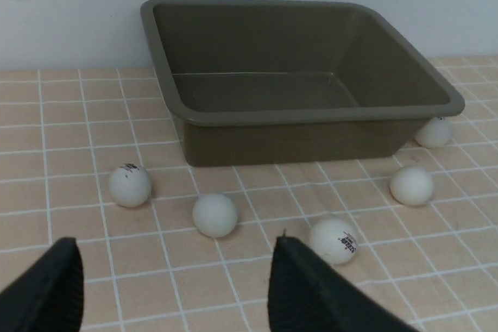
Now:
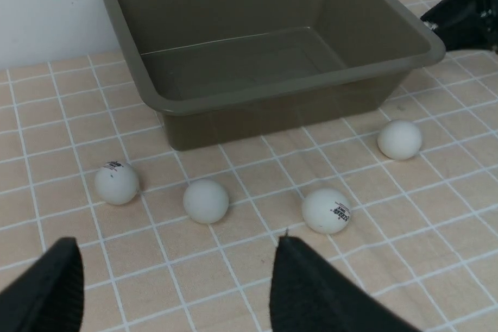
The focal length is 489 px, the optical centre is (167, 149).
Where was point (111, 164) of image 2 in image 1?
[127, 166]
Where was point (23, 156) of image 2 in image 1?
[42, 150]
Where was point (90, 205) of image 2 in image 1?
[101, 204]
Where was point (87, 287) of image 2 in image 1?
[88, 281]
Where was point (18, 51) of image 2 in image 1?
[51, 55]
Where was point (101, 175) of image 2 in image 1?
[116, 175]
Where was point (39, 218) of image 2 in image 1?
[50, 209]
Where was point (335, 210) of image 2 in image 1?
[343, 240]
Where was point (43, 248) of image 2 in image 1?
[49, 238]
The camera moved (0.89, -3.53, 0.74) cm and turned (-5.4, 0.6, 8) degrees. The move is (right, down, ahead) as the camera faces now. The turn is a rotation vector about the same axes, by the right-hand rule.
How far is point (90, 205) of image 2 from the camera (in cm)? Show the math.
Same point in image 1: (101, 204)
Lens distortion: small
Without the rotation = (101, 204) rotated by (5.4, -0.6, -8) degrees = (101, 167)
Disparity in y = 167 - 205 = -38 px
Pixels from centre = 167 - 149 = 18 px
Depth = (focal length * move down - pixels from centre * move ahead) / disparity = (489 * (-3.53) - 18 * 0.74) / (-38) = (-1726.17 - 13.32) / (-38) = -1739.49 / (-38) = 45.8 cm
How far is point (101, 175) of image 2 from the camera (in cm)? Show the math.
Same point in image 1: (116, 175)
Lens distortion: small
Without the rotation = (116, 175) rotated by (5.4, -0.6, -8) degrees = (112, 136)
Disparity in y = 136 - 175 = -39 px
Pixels from centre = 136 - 149 = -13 px
Depth = (focal length * move down - pixels from centre * move ahead) / disparity = (489 * (-3.53) - (-13) * 0.74) / (-39) = (-1726.17 - (-9.62)) / (-39) = -1716.55 / (-39) = 44.0 cm
